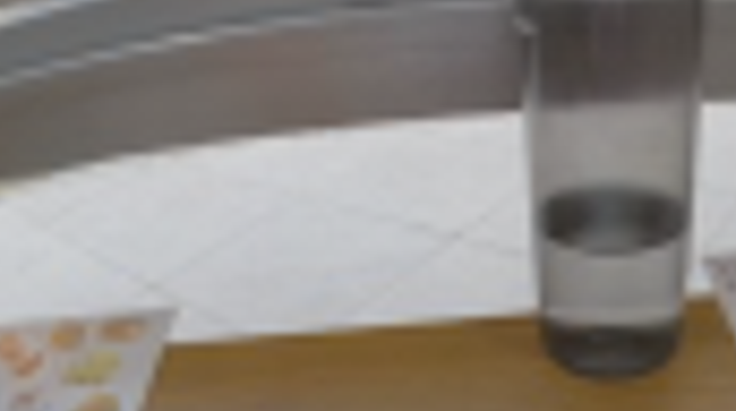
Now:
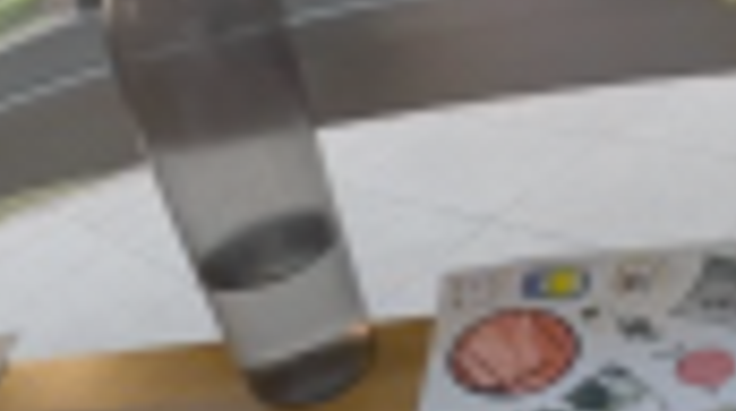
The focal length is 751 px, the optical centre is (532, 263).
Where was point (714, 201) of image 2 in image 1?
hidden
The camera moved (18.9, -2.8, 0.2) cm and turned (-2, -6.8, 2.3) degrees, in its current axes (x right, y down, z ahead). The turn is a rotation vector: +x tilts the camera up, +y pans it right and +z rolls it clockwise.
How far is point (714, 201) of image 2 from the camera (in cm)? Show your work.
Same point in image 1: hidden, so can't triangulate
Depth by eye ≈ 234.4 cm
